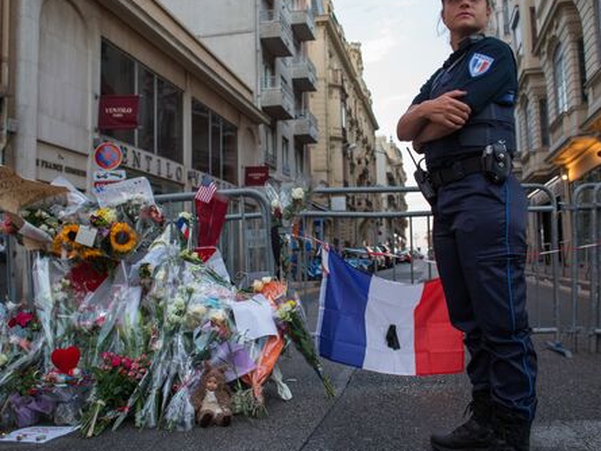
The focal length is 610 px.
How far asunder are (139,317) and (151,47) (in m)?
15.6

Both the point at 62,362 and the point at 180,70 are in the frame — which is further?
the point at 180,70

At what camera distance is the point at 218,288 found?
3628 millimetres

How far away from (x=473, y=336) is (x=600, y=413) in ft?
3.19

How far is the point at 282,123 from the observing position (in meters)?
31.2

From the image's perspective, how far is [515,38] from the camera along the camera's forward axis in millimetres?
32271

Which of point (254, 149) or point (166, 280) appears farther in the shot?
point (254, 149)

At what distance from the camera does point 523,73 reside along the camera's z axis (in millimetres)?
29197

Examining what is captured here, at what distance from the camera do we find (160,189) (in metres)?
17.7

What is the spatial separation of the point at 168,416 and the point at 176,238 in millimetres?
1185

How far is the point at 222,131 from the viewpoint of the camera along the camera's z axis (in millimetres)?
23229

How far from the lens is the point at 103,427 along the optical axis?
3167 mm

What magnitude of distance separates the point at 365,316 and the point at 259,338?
81 centimetres

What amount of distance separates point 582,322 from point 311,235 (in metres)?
2.43

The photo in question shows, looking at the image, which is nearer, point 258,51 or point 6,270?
point 6,270

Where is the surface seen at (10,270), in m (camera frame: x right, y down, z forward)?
(-2.10, 0.33, 4.51)

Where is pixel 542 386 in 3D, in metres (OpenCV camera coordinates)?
(1.47, 0.98, 3.68)

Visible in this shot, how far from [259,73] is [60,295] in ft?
80.7

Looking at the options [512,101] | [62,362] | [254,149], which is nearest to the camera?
[512,101]

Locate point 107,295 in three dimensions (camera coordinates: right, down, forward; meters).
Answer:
(-1.17, 0.42, 3.76)

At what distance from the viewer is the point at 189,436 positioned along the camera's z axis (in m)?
3.01

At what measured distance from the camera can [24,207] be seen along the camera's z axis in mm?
3793

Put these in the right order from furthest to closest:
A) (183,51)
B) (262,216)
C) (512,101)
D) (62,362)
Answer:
1. (183,51)
2. (262,216)
3. (62,362)
4. (512,101)
